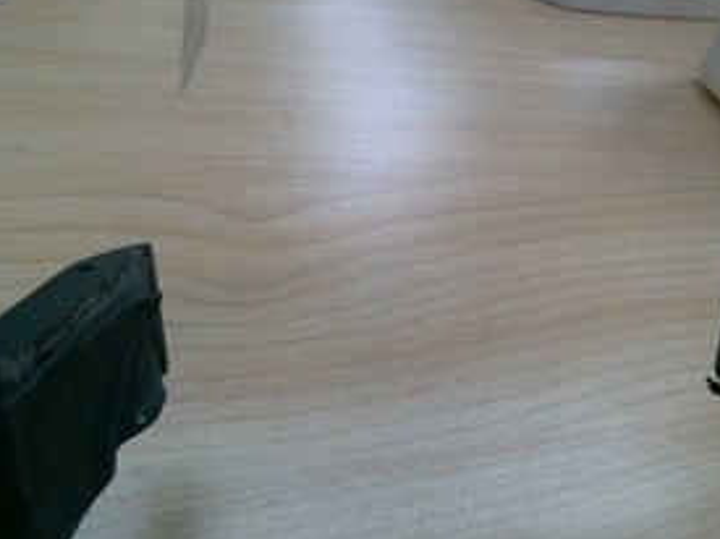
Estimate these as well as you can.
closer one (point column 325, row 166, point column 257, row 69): Point column 325, row 166
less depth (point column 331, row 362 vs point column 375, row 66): Point column 331, row 362
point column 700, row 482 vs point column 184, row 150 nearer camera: Point column 700, row 482
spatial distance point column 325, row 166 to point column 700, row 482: 0.160 m
